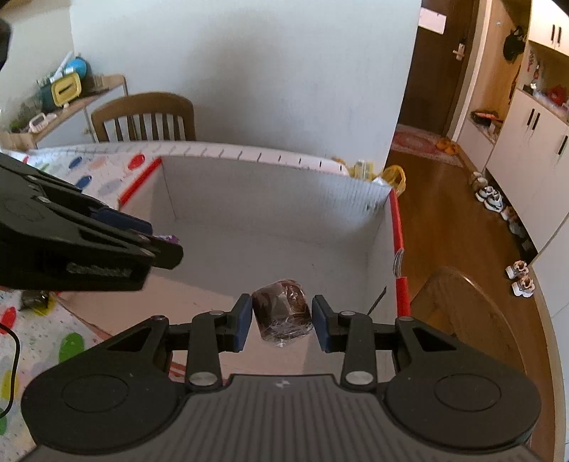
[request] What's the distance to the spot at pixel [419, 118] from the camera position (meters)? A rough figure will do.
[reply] Approximately 2.26 m.
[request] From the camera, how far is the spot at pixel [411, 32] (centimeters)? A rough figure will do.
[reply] I'd estimate 69 cm.
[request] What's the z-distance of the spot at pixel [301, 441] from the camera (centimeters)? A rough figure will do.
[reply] Maybe 4 cm.
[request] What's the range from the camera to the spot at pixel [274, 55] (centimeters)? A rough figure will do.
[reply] Approximately 87 cm.
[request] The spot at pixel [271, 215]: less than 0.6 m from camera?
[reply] yep
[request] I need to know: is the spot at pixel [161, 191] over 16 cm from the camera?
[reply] yep
